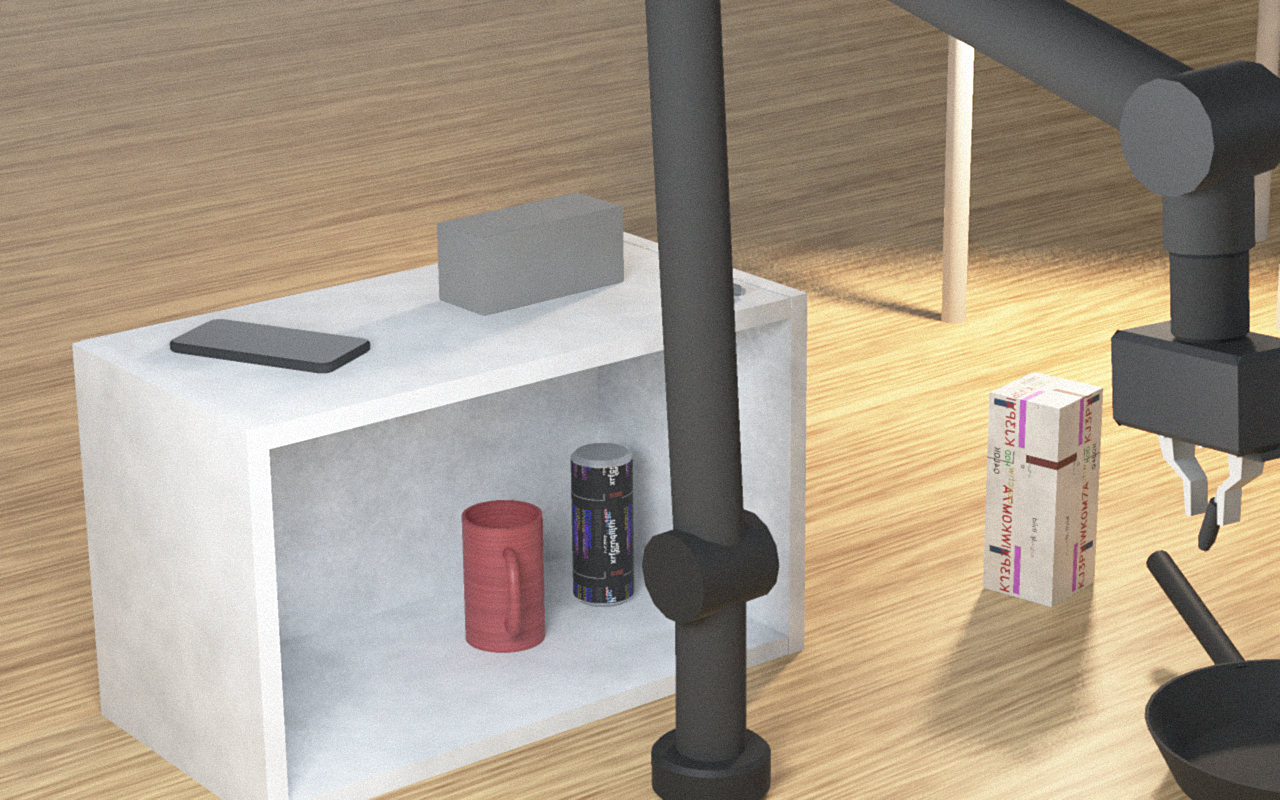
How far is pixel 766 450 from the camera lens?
2310mm

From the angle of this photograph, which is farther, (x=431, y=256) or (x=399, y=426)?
(x=431, y=256)

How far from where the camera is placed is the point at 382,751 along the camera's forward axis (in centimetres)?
213.9

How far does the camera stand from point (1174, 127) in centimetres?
159.2

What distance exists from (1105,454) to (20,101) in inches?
86.14

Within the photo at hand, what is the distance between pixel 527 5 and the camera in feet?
16.649

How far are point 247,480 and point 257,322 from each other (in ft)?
0.849

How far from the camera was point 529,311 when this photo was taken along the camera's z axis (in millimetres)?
2214

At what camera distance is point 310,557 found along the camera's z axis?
2.335 m

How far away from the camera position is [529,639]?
231.5cm

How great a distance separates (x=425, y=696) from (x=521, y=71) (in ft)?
7.981

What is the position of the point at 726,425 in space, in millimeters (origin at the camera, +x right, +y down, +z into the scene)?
(62, 18, 2003)

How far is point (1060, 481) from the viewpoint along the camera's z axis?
239.9cm

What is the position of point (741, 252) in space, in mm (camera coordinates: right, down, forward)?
(128, -185, 3511)

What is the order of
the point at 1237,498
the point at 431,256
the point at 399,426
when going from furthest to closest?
the point at 431,256
the point at 399,426
the point at 1237,498

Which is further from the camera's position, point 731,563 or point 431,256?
point 431,256

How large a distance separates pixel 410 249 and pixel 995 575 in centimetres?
128.2
